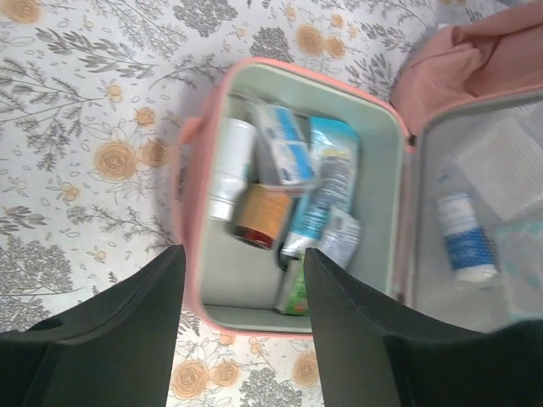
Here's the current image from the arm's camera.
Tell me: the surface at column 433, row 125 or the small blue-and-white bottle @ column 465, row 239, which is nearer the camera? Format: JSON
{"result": "small blue-and-white bottle @ column 465, row 239"}
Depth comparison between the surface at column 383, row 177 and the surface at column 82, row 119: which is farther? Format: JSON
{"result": "surface at column 383, row 177"}
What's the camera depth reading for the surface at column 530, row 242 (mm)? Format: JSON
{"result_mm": 320}
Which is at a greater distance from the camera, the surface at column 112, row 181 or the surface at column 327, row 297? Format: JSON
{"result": "surface at column 112, row 181"}
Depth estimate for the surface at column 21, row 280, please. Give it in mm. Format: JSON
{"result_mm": 309}
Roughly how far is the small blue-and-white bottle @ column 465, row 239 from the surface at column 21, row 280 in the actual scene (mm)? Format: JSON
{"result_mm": 405}
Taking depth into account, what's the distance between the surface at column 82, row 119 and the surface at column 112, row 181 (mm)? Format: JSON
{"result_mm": 65}
